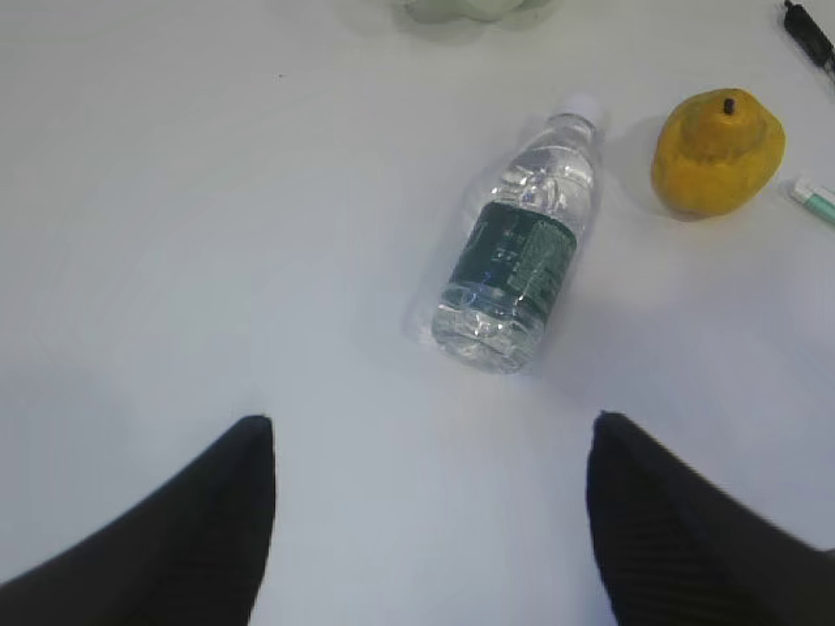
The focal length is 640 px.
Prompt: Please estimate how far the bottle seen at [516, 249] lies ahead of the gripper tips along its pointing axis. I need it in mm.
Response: 229

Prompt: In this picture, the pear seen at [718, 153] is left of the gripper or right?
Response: right

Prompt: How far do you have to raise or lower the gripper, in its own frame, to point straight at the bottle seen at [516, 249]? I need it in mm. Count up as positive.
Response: -30

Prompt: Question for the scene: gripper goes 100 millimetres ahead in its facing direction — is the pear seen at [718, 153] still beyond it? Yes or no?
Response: Yes.

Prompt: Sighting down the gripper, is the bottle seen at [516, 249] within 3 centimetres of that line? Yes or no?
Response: No.

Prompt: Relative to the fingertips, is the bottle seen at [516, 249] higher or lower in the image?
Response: Higher.

